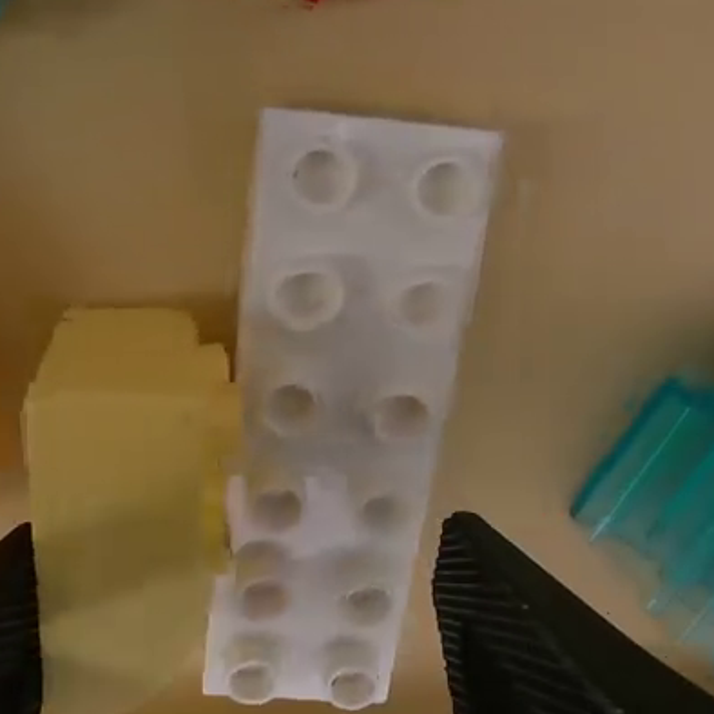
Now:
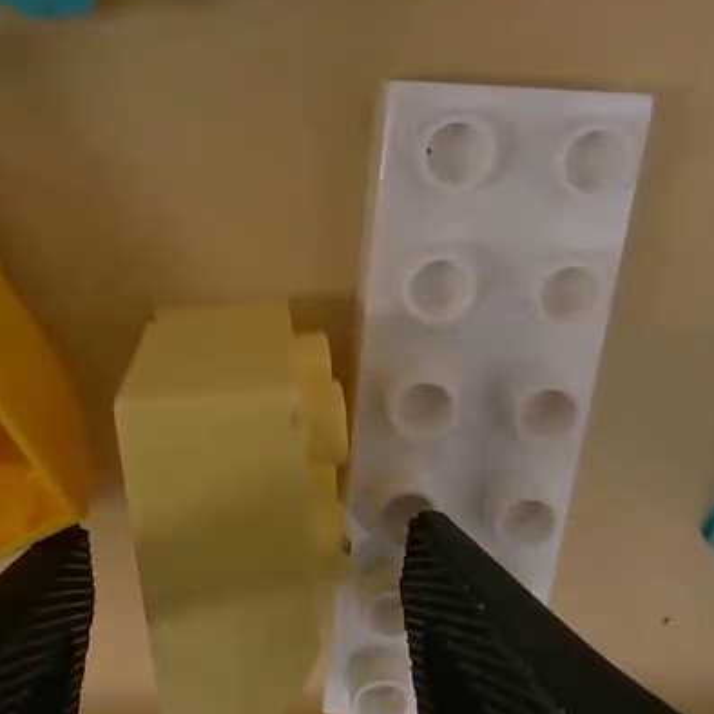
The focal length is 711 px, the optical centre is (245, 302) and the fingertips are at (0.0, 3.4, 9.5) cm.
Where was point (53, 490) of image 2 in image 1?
out of view
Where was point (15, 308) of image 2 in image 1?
out of view
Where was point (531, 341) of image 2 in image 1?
[390, 348]
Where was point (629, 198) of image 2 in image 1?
[483, 219]
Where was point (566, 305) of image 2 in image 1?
[423, 315]
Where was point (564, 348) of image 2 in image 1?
[418, 356]
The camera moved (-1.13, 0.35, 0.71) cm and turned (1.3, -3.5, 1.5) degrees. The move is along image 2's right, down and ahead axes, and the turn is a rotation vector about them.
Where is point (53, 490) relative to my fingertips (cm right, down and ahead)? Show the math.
In image 1: out of view, so can't triangulate
Depth ≈ 8.7 cm
Right of the camera = (x − centre x) × depth / focal length = (53 − 245) × 8.7 / 711 = -2.3 cm
Down from the camera = (y − centre y) × depth / focal length = (490 − 302) × 8.7 / 711 = 2.3 cm
Offset = (right, down, depth) − fingertips = (-2.3, 2.3, 8.7) − (0.0, 3.4, 9.5) = (-2.3, -1.1, -0.8) cm
Is that point where the fingertips would close? maybe
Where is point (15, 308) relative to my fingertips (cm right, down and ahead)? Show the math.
In image 1: out of view, so can't triangulate
Depth ≈ 9.9 cm
Right of the camera = (x − centre x) × depth / focal length = (15 − 245) × 9.9 / 711 = -3.2 cm
Down from the camera = (y − centre y) × depth / focal length = (308 − 302) × 9.9 / 711 = 0.1 cm
Offset = (right, down, depth) − fingertips = (-3.2, 0.1, 9.9) − (0.0, 3.4, 9.5) = (-3.2, -3.3, 0.4) cm
Is that point where the fingertips would close? no
